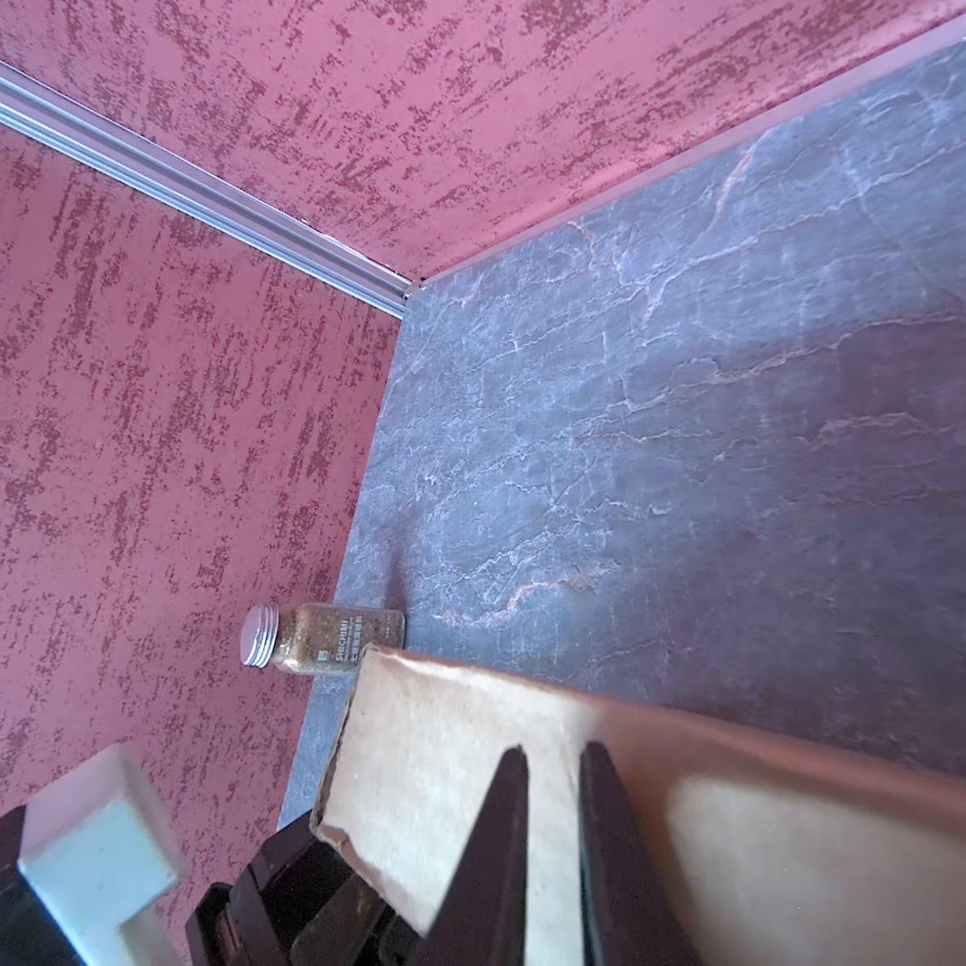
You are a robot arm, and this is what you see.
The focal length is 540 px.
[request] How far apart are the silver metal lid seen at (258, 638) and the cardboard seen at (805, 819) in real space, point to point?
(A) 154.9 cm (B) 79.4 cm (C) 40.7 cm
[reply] (C)
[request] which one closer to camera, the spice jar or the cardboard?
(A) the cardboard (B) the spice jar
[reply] (A)
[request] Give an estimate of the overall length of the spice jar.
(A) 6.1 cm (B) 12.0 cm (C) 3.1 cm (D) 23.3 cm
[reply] (B)
